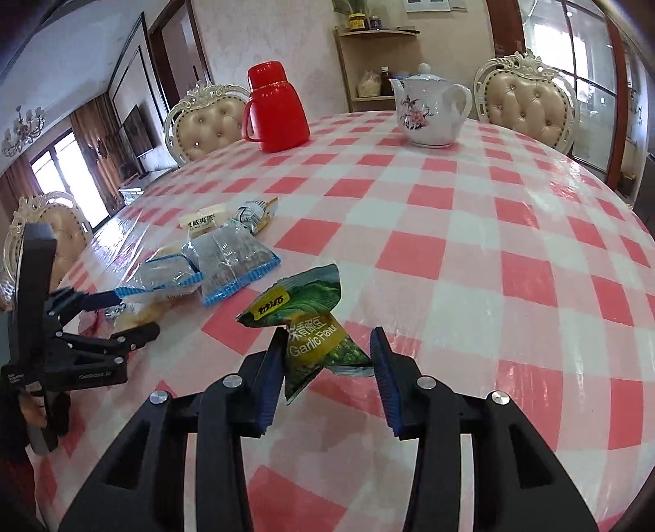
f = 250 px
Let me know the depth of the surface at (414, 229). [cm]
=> Approx. 23.9 cm.
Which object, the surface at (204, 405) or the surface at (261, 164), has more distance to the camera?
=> The surface at (261, 164).
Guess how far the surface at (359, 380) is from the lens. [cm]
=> Approx. 14.2 cm.
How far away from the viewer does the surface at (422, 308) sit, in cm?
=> Approx. 17.1 cm.
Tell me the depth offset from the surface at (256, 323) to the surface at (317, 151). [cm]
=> Approx. 38.2 cm.
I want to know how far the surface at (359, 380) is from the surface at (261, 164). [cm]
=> Approx. 49.3 cm.
